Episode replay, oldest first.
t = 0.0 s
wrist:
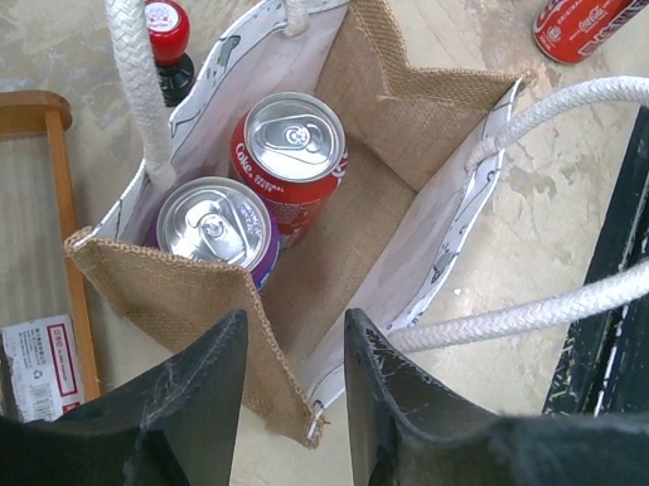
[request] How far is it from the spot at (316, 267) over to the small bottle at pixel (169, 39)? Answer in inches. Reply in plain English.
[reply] Straight-line distance, the spot at (316, 267) to the small bottle at pixel (169, 39): 7.2 inches.
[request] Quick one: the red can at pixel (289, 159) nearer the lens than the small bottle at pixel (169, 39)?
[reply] yep
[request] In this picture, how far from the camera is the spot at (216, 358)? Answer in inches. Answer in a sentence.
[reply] The camera sees the spot at (216, 358) at a depth of 4.0 inches.
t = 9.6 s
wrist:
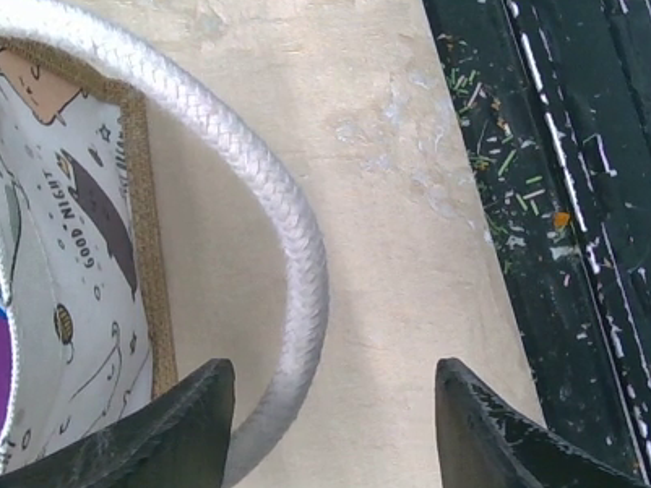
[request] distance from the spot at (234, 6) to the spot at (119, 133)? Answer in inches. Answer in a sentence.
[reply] As the crow flies, the spot at (234, 6) to the spot at (119, 133) is 3.4 inches.
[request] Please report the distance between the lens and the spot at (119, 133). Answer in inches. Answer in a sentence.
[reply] The distance from the camera to the spot at (119, 133) is 12.4 inches.
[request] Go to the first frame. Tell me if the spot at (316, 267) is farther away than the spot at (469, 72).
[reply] yep
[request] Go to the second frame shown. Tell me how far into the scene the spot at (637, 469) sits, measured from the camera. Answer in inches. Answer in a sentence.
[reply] The picture puts the spot at (637, 469) at a depth of 10.7 inches.
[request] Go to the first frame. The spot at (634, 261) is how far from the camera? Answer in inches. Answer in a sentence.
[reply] The distance from the camera to the spot at (634, 261) comes out to 16.8 inches.
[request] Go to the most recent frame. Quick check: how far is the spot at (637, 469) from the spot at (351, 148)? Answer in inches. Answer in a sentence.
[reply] Going straight from the spot at (637, 469) to the spot at (351, 148) covers 7.8 inches.
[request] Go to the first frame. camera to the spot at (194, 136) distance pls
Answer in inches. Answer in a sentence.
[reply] The estimated depth of the spot at (194, 136) from the camera is 9.4 inches.
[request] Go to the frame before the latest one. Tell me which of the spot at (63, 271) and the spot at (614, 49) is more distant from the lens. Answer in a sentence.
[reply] Ranking the spot at (63, 271) and the spot at (614, 49) by depth, the farther comes out as the spot at (614, 49).
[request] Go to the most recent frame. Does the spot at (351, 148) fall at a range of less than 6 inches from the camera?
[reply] nope
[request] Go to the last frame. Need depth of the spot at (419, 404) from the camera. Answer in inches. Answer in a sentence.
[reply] The range from the camera to the spot at (419, 404) is 11.1 inches.
